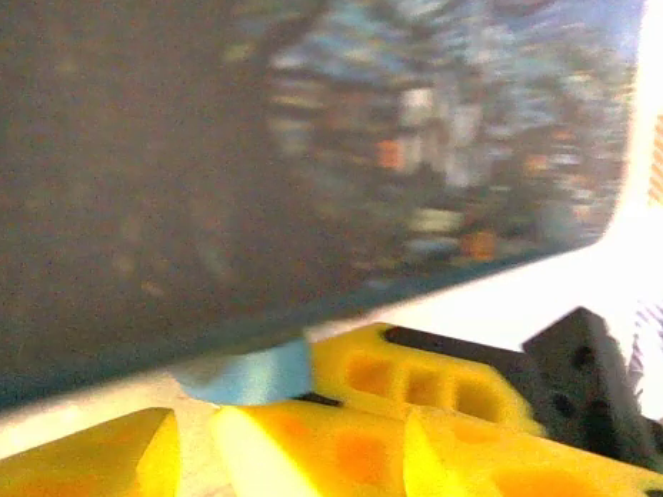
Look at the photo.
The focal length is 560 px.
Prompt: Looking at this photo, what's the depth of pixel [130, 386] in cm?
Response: 12.0 cm.

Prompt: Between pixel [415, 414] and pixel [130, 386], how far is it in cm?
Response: 6.5 cm.

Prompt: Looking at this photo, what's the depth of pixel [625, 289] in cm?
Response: 48.7 cm.

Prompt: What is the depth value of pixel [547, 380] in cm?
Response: 14.9 cm.

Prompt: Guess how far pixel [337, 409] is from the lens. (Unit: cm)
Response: 11.7 cm.

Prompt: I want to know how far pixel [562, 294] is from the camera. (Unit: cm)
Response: 35.3 cm.

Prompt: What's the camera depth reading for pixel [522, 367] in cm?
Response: 13.7 cm.

